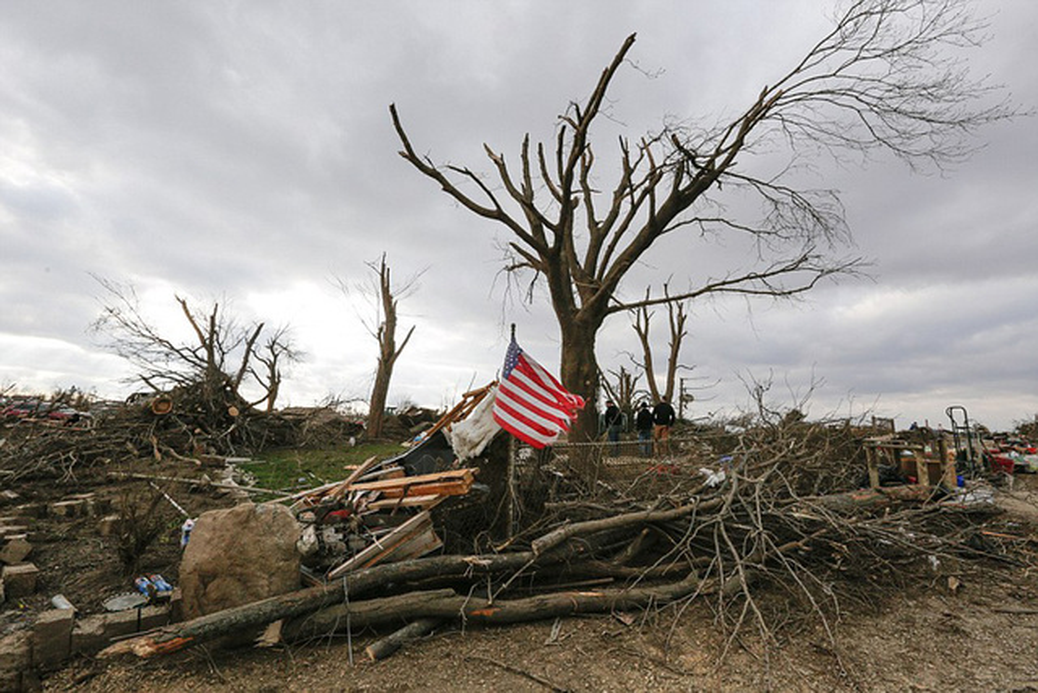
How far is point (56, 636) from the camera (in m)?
3.633
